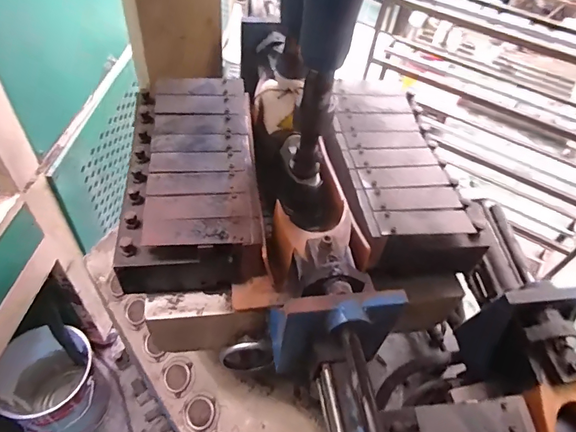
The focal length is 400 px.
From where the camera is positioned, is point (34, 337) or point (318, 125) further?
point (34, 337)

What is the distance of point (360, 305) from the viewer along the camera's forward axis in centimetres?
44.3

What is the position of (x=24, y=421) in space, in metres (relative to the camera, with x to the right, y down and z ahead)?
(-0.867, 0.676, 1.250)

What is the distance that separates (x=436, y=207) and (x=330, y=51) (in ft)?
0.94

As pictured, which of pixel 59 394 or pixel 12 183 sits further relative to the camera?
pixel 59 394

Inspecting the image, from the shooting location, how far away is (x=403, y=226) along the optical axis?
0.60 meters

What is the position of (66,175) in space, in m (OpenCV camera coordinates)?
(-0.629, -0.114, 1.119)

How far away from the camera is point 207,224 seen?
57.1 cm

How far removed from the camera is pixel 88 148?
4.060ft

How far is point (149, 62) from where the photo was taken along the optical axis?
80.9cm

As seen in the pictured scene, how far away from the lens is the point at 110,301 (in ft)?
3.45

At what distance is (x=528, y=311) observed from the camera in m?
0.61

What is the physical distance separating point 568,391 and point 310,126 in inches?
21.33

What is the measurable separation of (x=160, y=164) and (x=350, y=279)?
36.6 cm

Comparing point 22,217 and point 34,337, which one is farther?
point 34,337

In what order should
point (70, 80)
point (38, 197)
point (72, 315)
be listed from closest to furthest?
1. point (38, 197)
2. point (70, 80)
3. point (72, 315)

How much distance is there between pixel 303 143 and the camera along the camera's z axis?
630 mm

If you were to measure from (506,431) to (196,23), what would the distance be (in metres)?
0.87

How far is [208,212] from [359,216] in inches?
8.96

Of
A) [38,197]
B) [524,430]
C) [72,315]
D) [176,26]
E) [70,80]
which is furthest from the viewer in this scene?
[72,315]

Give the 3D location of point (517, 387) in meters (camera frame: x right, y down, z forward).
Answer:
(0.352, 0.264, 0.611)

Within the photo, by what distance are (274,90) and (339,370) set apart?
1.652ft

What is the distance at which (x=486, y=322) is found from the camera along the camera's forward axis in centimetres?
65.6
